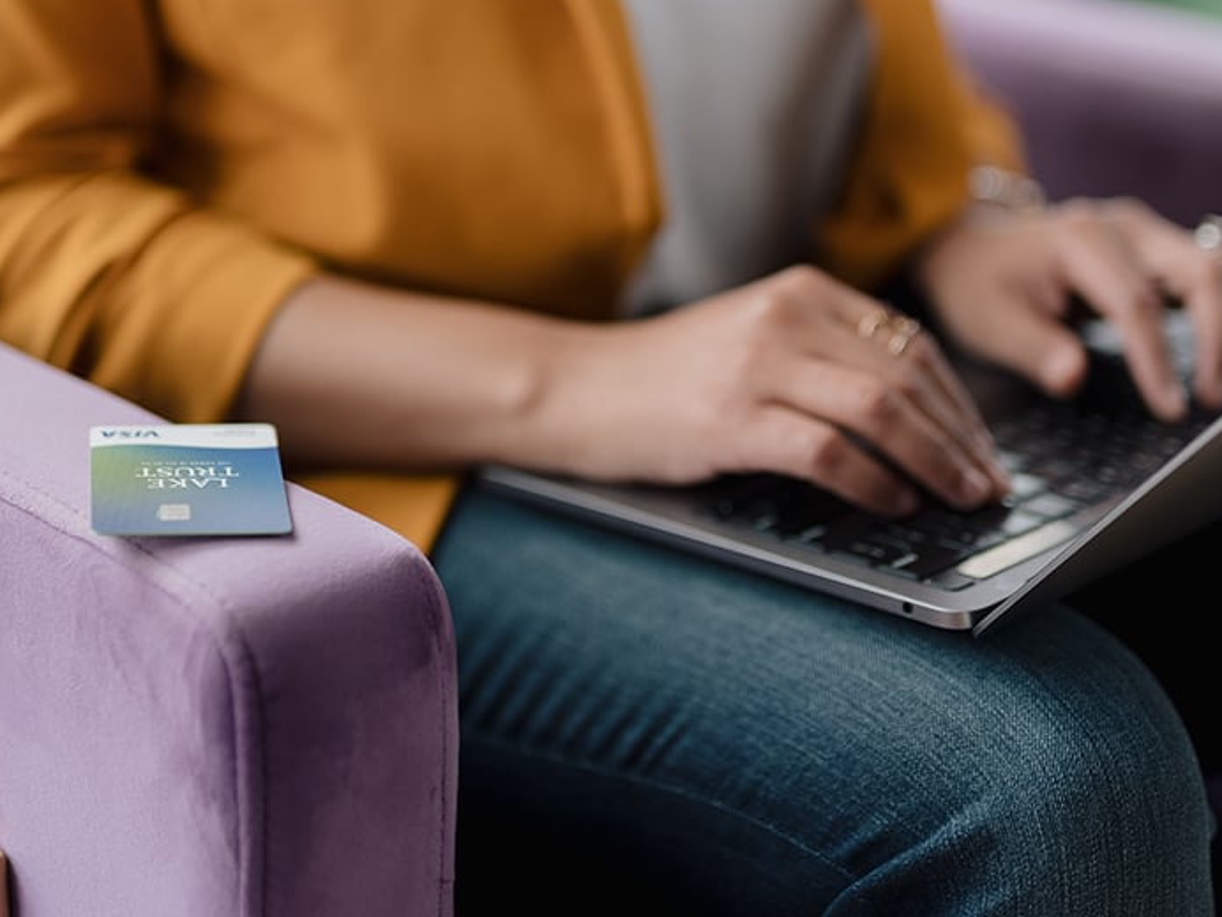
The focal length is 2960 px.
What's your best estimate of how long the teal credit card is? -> 0.08 m
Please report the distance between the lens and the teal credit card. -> 1.17 m
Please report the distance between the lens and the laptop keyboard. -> 1.39 m
